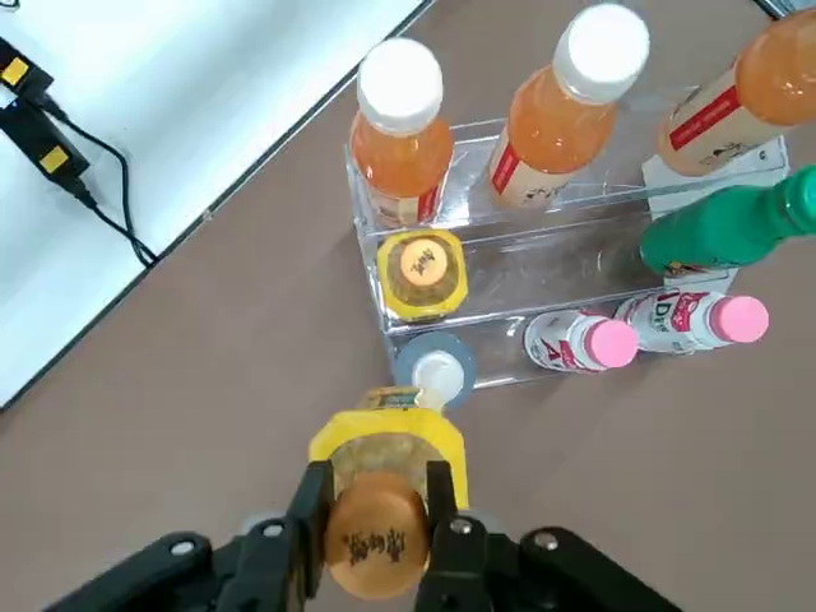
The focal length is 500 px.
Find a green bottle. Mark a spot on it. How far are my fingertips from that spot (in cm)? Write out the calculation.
Where the fingertips would meet: pixel (382, 481), depth ≈ 15.6 cm
Green bottle: pixel (737, 223), depth ≈ 36.8 cm
Ahead = object depth - fingertip depth = 36.8 - 15.6 = 21.2 cm
Right of the fingertips ≈ 25.5 cm
Down from the fingertips ≈ -11.8 cm
Distance = sqrt(ahead^2 + right^2 + down^2) = sqrt(21.2^2 + 25.5^2 + (-11.8)^2) = 35.2 cm
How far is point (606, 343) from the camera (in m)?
0.396
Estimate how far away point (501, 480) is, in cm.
58.6
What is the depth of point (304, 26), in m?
0.615
